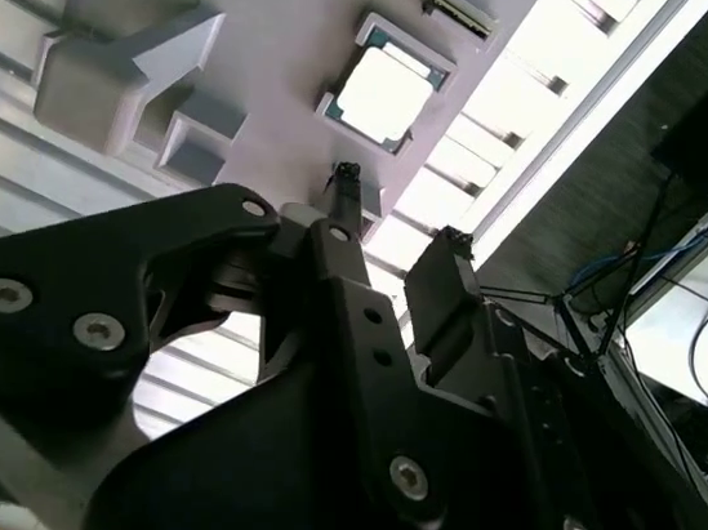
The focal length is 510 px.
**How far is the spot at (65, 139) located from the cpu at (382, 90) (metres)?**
Approx. 0.203 m.

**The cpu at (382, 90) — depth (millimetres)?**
Approx. 281 mm.

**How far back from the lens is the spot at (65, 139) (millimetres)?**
Approx. 321 mm.

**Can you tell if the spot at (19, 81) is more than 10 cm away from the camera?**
Yes.

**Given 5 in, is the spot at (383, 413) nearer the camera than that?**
Yes.

